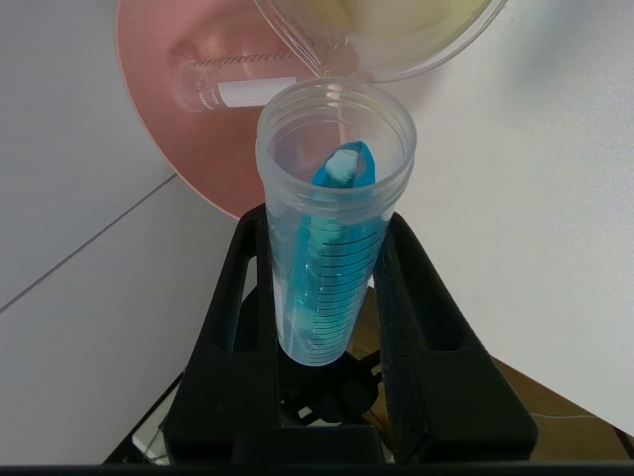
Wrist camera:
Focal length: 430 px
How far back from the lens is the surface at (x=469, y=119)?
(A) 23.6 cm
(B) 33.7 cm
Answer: (A)
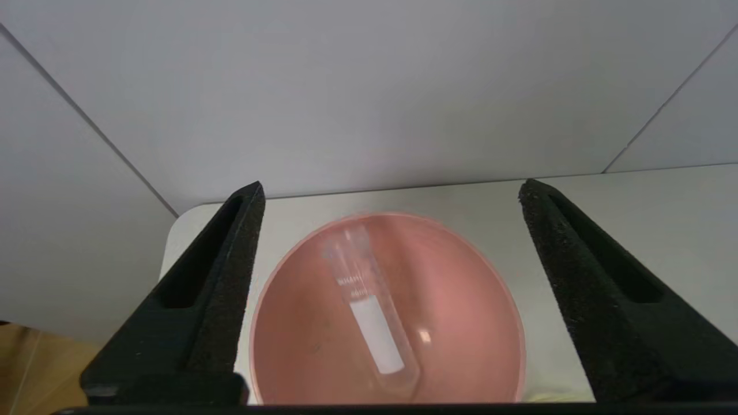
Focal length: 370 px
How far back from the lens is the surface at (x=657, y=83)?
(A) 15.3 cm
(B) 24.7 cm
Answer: (B)
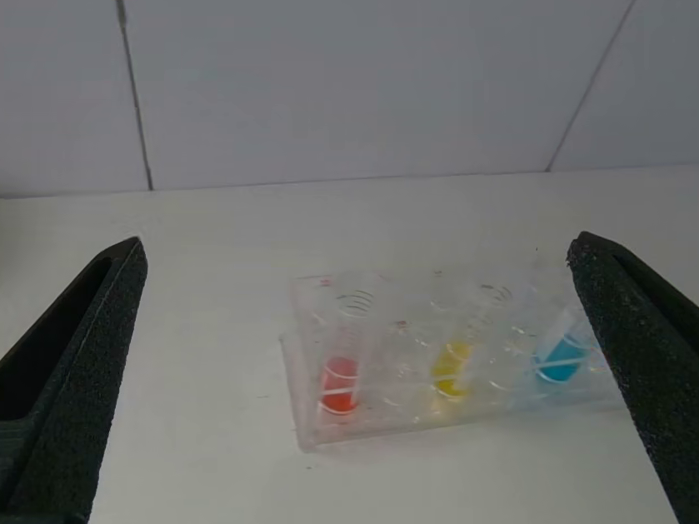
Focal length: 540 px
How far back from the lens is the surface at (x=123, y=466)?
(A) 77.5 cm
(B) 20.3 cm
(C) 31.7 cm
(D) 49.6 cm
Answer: (C)
